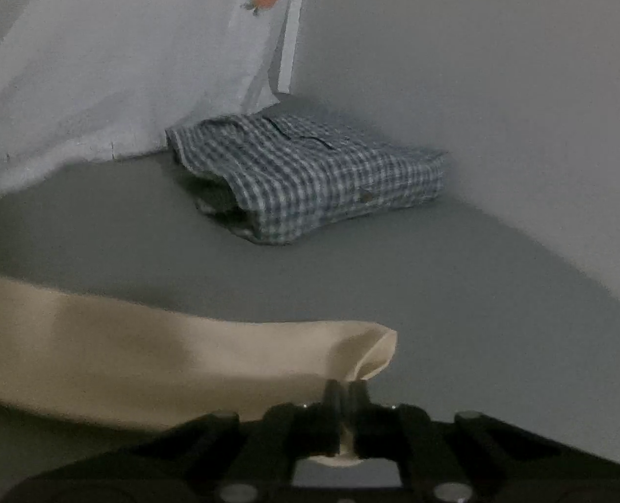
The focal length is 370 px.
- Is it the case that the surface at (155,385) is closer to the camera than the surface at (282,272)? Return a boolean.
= true
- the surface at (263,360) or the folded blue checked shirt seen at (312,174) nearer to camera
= surface at (263,360)
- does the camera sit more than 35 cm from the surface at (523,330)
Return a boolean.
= false
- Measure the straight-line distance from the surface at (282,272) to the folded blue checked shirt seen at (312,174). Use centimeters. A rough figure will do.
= 8
